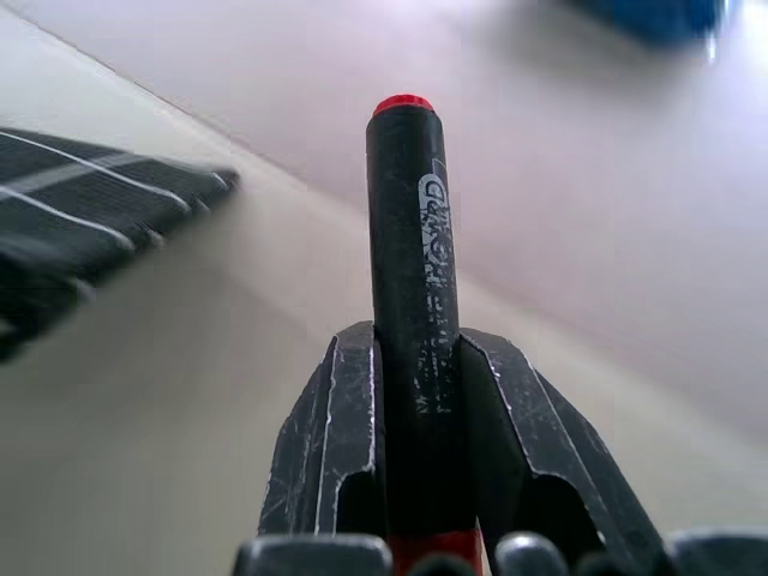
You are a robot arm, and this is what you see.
the slim black red-ended marker located at column 430, row 504 size along longest axis ... 8.9 cm.
the slim black red-ended marker located at column 430, row 504 width estimate ... 1.5 cm.
